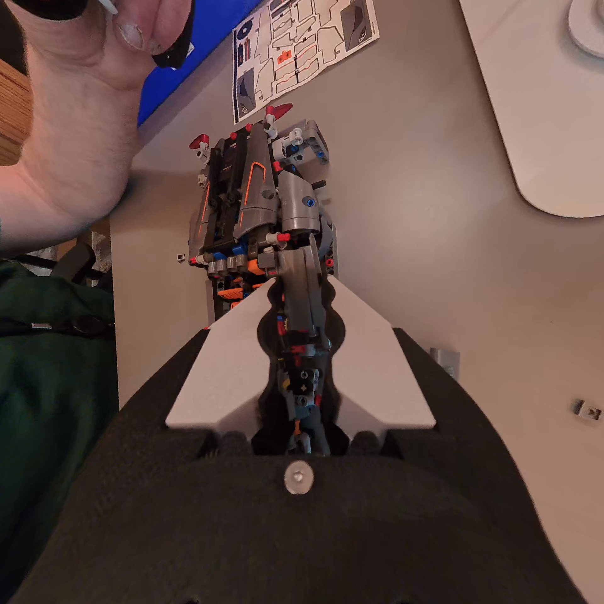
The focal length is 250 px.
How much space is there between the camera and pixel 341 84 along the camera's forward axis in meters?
0.227

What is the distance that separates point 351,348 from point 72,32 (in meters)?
0.254

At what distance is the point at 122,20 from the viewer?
0.469 ft

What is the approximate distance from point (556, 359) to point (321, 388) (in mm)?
126

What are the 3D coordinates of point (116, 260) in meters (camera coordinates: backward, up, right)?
(-0.340, 0.056, -0.249)

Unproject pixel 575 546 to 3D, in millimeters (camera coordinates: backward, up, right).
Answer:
(-116, -112, 125)

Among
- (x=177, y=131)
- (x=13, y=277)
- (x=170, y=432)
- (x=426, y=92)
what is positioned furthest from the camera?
(x=177, y=131)

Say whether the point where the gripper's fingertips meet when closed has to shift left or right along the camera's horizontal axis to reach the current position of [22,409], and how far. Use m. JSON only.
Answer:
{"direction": "left", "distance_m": 0.241}

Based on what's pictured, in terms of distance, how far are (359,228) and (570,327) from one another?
5.25 inches

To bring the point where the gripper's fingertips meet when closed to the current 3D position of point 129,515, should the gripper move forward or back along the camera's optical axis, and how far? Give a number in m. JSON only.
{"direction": "back", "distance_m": 0.108}

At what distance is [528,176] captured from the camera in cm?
14.9

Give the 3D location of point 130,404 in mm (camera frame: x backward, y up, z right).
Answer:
(-67, -27, -45)

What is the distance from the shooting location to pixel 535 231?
145 mm

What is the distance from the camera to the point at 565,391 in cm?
12.7

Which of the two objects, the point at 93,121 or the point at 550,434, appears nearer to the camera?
the point at 550,434

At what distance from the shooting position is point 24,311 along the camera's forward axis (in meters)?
0.259

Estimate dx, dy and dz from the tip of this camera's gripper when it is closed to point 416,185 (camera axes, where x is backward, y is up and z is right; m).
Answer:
(-0.028, 0.068, 0.081)

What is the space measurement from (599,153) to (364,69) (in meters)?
0.182

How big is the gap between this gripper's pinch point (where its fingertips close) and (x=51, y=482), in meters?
0.294

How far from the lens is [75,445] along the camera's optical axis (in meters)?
0.241

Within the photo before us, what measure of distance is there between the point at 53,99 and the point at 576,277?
402 mm

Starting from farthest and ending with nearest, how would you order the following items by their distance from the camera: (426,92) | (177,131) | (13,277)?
1. (177,131)
2. (13,277)
3. (426,92)

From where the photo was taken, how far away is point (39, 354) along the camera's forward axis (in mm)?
241

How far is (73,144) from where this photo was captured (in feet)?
0.846

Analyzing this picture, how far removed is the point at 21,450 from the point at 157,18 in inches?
13.20

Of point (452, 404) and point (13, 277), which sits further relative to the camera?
point (13, 277)

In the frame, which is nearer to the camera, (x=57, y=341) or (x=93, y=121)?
(x=93, y=121)
